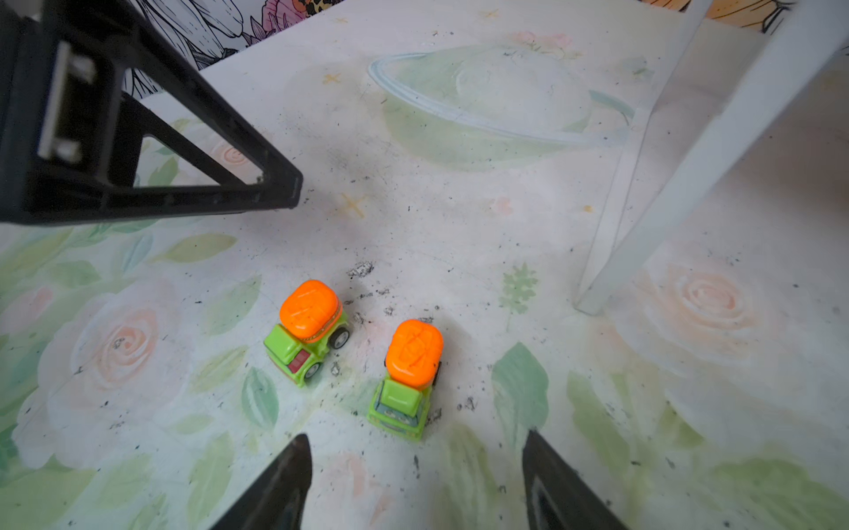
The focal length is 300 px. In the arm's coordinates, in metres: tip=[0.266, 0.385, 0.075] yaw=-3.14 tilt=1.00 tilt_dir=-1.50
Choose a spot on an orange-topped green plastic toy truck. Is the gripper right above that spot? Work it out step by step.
Orange-topped green plastic toy truck: pixel (314, 330)
Spot straight below the gripper: (427, 456)
Error right in the picture ≈ -0.056 m
Error up in the picture ≈ 0.053 m
Picture right, in the arm's axes = (cos(yaw), sin(yaw)) = (cos(-3.14), sin(-3.14)) = (-1.000, -0.002)
Picture up, in the arm's axes = (-sin(yaw), cos(yaw)) = (0.002, -1.000)
Move = error right · picture right + error up · picture up = -0.056 · (-1.000, -0.002) + 0.053 · (0.002, -1.000) = (0.056, -0.053) m
New position = tip + move = (0.266, 0.385) + (0.056, -0.053) = (0.322, 0.332) m
Length of the move = √(0.056² + (-0.053)²) = 0.077 m
Lined up (within 0.02 m)? 0.077 ≥ 0.02, so no
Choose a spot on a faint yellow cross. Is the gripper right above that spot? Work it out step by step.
Faint yellow cross: pixel (349, 203)
Spot straight below the gripper: (427, 456)
Error right in the picture ≈ -0.060 m
Error up in the picture ≈ 0.166 m
Picture right, in the arm's axes = (cos(yaw), sin(yaw)) = (cos(-3.14), sin(-3.14)) = (-1.000, -0.002)
Picture up, in the arm's axes = (-sin(yaw), cos(yaw)) = (0.002, -1.000)
Move = error right · picture right + error up · picture up = -0.060 · (-1.000, -0.002) + 0.166 · (0.002, -1.000) = (0.060, -0.166) m
New position = tip + move = (0.266, 0.385) + (0.060, -0.166) = (0.326, 0.219) m
Length of the move = √(0.060² + (-0.166)²) = 0.177 m
Lined up (within 0.02 m)? 0.177 ≥ 0.02, so no
